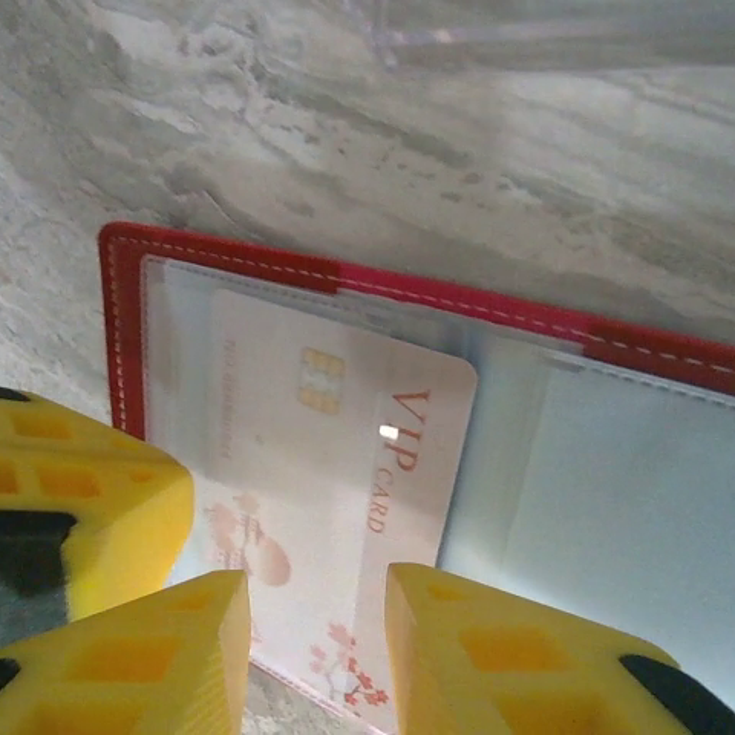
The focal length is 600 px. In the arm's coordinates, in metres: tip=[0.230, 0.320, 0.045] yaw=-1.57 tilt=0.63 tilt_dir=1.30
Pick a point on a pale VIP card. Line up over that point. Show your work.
Pale VIP card: at (337, 420)
Going straight down, the gripper lands at: (397, 520)
Offset right in the picture ~ -0.013 m
Offset up in the picture ~ 0.017 m
Picture right, in the arm's axes = (cos(yaw), sin(yaw)) = (cos(-1.57), sin(-1.57)) = (0.001, -1.000)
Picture up, in the arm's axes = (-sin(yaw), cos(yaw)) = (1.000, 0.001)
Move = offset right * picture right + offset up * picture up = -0.013 * (0.001, -1.000) + 0.017 * (1.000, 0.001) = (0.017, 0.013) m
New position = tip + move = (0.230, 0.320) + (0.017, 0.013) = (0.247, 0.333) m
Distance to move = sqrt(0.017**2 + 0.013**2) = 0.021 m
Already lined up (within 0.02 m)? 0.021 >= 0.02, so no
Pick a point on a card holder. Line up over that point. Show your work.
Card holder: at (627, 498)
Going straight down, the gripper lands at: (397, 520)
Offset right in the picture ~ 0.038 m
Offset up in the picture ~ 0.016 m
Picture right, in the arm's axes = (cos(yaw), sin(yaw)) = (cos(-1.57), sin(-1.57)) = (0.001, -1.000)
Picture up, in the arm's axes = (-sin(yaw), cos(yaw)) = (1.000, 0.001)
Move = offset right * picture right + offset up * picture up = 0.038 * (0.001, -1.000) + 0.016 * (1.000, 0.001) = (0.016, -0.038) m
New position = tip + move = (0.230, 0.320) + (0.016, -0.038) = (0.246, 0.282) m
Distance to move = sqrt(0.016**2 + (-0.038)**2) = 0.041 m
Already lined up (within 0.02 m)? 0.041 >= 0.02, so no
